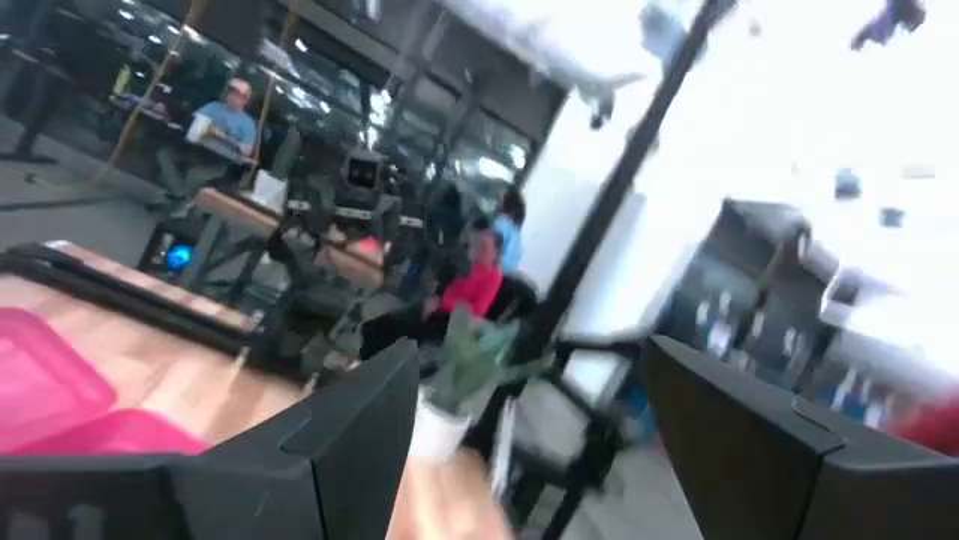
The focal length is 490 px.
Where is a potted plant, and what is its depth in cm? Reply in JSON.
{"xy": [474, 369], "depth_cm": 75.0}
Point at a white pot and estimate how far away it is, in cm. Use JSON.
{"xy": [441, 428], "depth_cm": 73.3}
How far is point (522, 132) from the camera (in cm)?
432.3
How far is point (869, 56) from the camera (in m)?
2.924
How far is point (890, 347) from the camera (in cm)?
391.8
